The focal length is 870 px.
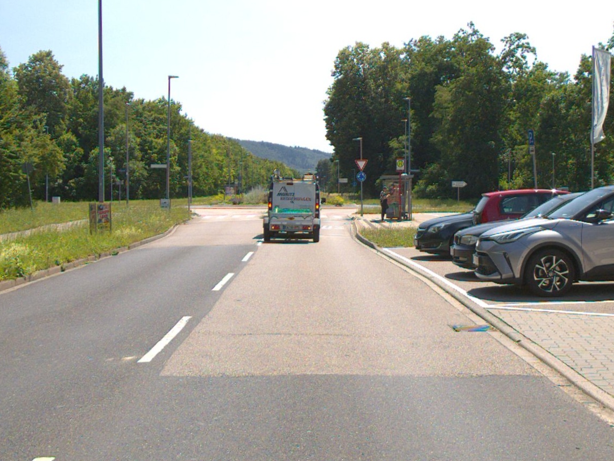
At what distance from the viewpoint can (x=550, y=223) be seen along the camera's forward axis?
1252 cm

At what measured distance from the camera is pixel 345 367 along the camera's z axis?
7839 millimetres

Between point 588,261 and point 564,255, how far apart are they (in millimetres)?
344

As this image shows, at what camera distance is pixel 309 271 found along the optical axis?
1779cm

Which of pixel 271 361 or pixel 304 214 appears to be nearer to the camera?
pixel 271 361

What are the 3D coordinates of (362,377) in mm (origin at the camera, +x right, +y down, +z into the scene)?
(465, 1174, 7350)

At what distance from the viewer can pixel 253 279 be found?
52.4 ft

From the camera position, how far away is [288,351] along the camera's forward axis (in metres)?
8.61

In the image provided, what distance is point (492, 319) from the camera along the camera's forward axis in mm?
10814

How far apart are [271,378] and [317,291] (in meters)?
6.74

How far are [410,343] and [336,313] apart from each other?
2411mm

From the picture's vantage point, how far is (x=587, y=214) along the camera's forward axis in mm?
12578

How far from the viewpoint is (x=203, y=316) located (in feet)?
36.5

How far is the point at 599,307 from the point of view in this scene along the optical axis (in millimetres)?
11244

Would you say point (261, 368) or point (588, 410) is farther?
point (261, 368)

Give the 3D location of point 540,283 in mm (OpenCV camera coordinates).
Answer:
(3347, 727, 12474)

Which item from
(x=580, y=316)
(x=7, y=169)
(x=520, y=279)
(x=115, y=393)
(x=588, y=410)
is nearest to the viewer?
(x=588, y=410)

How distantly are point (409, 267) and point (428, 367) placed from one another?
33.8ft

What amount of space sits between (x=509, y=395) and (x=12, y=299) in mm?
9663

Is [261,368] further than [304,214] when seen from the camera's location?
No

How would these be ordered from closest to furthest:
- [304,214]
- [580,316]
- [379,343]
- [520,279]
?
[379,343]
[580,316]
[520,279]
[304,214]

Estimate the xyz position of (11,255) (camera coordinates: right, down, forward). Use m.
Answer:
(-5.65, 0.45, 16.74)

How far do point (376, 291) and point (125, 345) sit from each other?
5824 mm
